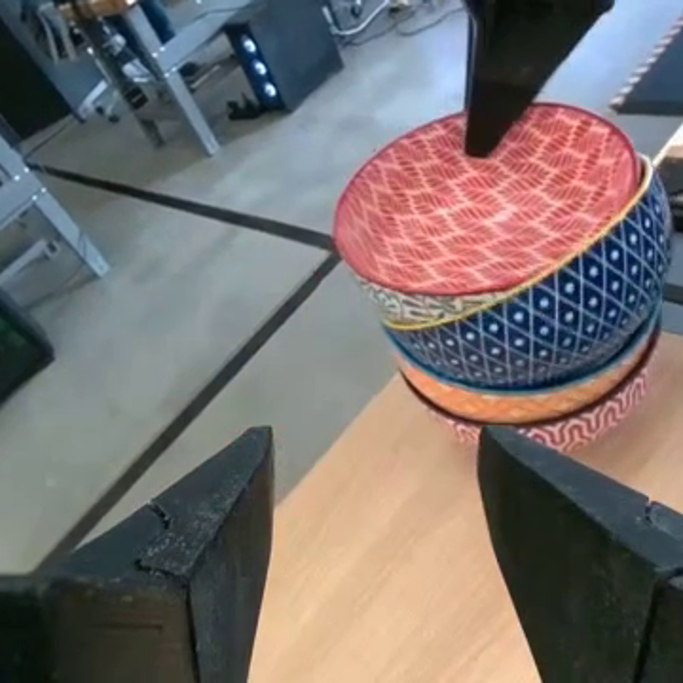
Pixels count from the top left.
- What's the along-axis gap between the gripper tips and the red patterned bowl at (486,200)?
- 164 millimetres
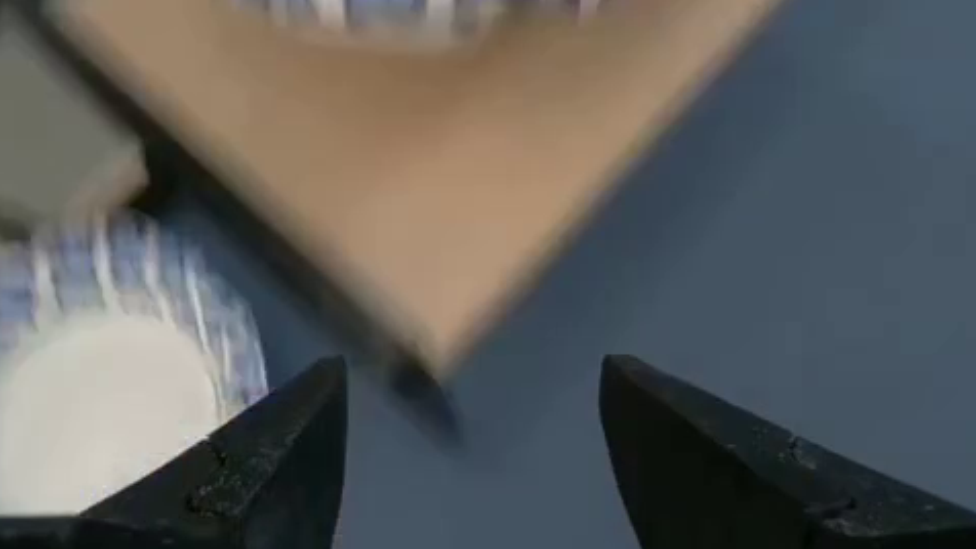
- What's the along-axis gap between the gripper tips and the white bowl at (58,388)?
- 214 millimetres
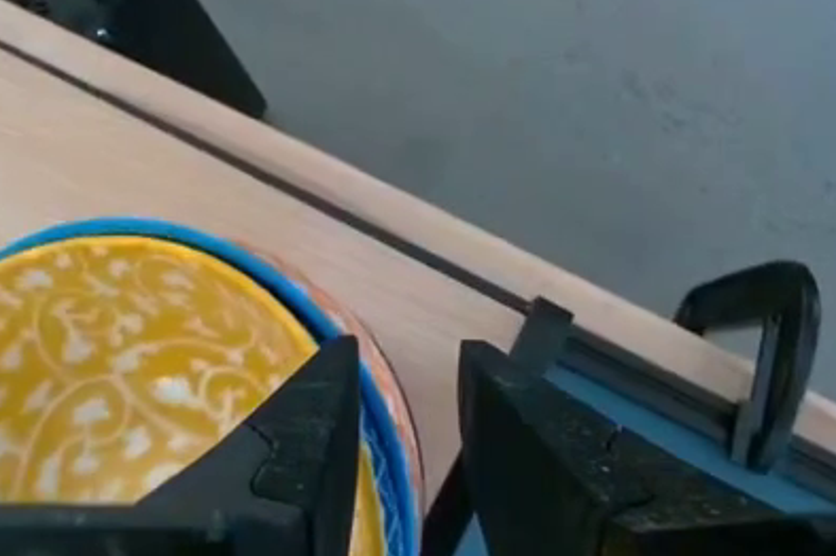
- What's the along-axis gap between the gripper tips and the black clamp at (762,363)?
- 178 millimetres
